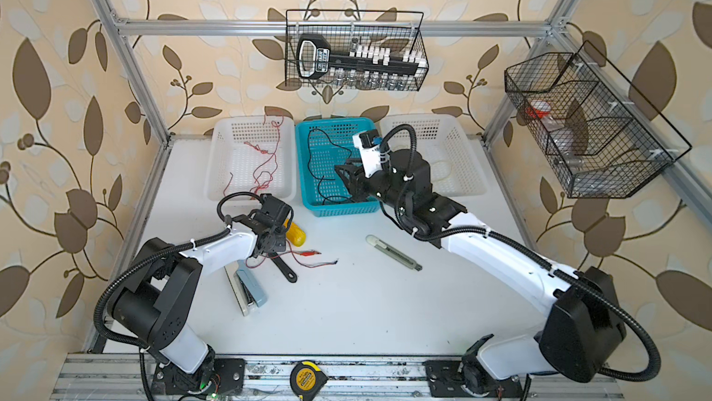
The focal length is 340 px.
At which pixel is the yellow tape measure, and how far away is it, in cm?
(306, 379), 72.0 cm
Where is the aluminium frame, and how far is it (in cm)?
(711, 212), 55.0 cm
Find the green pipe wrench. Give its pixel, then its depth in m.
(292, 277), 0.898 m
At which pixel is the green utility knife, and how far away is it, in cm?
(371, 239), 96.4 cm
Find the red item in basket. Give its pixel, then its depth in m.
(540, 114), 0.822 m
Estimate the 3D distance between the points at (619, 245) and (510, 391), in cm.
39.7
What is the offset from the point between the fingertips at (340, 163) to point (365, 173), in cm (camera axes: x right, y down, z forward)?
4.0, 2.3, -9.5
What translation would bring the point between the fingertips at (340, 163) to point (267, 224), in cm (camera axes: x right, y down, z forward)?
-16.4, 13.2, -5.1
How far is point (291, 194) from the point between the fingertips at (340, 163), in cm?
22.1
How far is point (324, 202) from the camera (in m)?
1.048
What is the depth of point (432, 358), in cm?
78.2
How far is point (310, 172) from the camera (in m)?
1.120
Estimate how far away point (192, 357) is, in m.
0.616
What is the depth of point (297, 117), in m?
1.189
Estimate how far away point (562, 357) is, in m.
0.444
